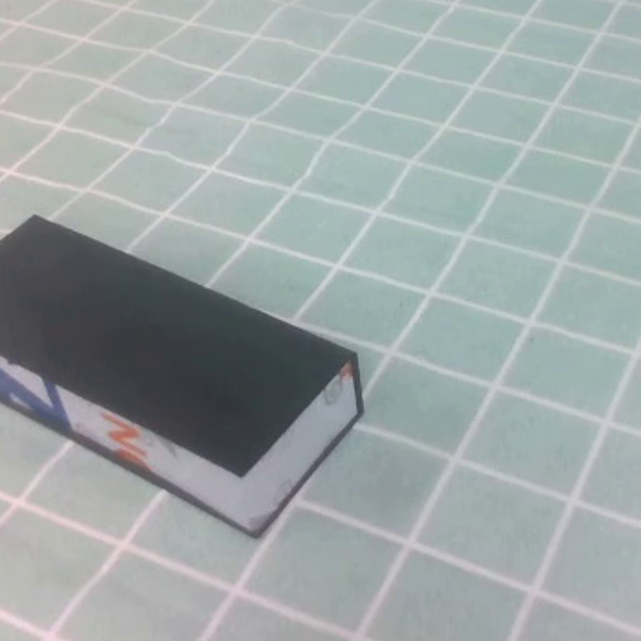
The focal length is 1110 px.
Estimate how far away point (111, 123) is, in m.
0.604
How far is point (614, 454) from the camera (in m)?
0.436
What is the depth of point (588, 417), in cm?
45.0
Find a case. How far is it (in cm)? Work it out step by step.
Pixel: (138, 370)
Edge pixels: (90, 447), (180, 277)
Size in pixels = sqrt((180 - 90)**2 + (447 - 277)**2) = 192 px
True size ~ 7.3 cm
Distance = focal length * true size / size in pixels = 1110 * 7.3 / 192 = 42.2 cm
